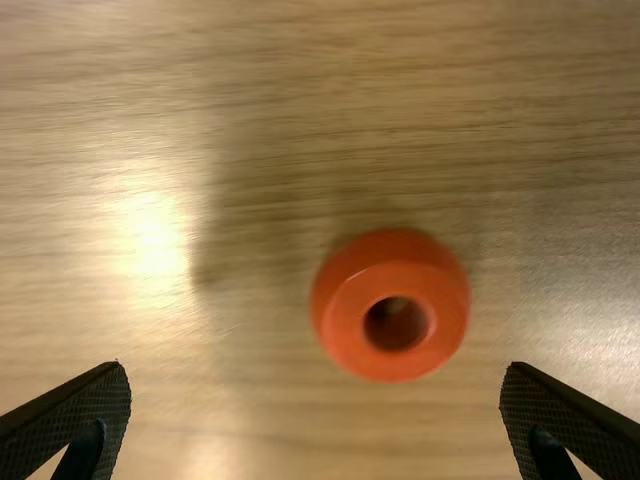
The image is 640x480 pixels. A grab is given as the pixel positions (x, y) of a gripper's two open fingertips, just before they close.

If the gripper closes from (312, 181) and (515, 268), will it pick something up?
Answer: No

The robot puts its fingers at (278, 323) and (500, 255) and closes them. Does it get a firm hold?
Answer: Yes

